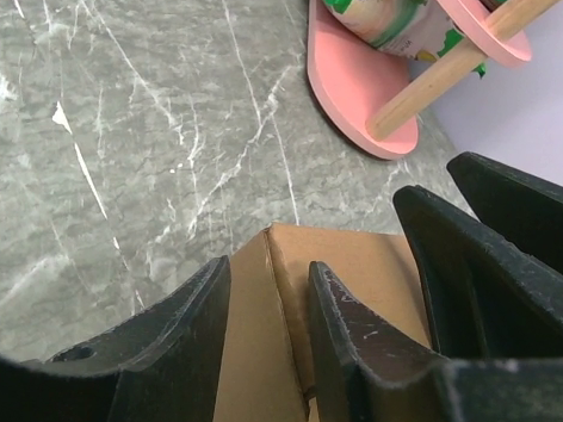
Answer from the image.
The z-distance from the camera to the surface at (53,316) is 28 centimeters.
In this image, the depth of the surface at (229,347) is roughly 17 centimeters.
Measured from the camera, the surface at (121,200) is 34 centimeters away.
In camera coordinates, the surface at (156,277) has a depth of 33 centimeters.
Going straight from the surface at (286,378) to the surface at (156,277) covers 21 centimeters.
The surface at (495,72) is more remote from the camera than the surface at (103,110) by 35 centimeters.
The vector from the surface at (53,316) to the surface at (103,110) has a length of 17 centimeters.
